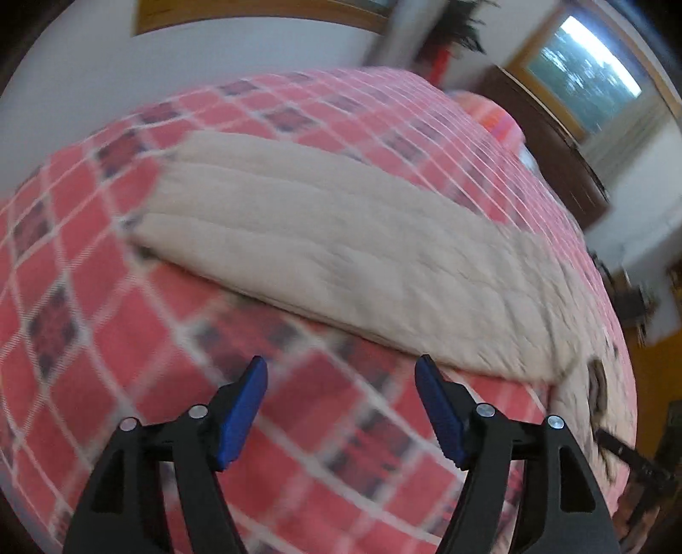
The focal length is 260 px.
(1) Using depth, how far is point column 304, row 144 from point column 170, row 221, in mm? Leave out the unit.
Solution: 127
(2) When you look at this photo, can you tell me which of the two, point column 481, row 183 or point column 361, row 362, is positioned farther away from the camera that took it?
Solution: point column 481, row 183
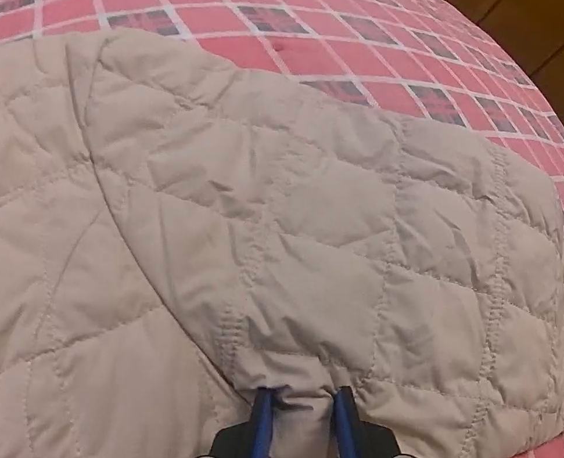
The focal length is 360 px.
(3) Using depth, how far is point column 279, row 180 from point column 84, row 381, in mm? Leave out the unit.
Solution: 100
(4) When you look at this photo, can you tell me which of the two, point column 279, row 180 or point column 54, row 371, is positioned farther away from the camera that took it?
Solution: point column 279, row 180
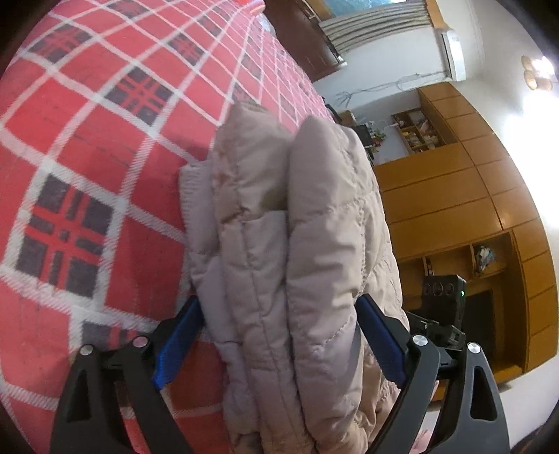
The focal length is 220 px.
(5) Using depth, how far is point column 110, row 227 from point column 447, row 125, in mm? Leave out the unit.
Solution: 2651
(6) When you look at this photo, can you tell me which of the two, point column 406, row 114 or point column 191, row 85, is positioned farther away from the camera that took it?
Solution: point column 406, row 114
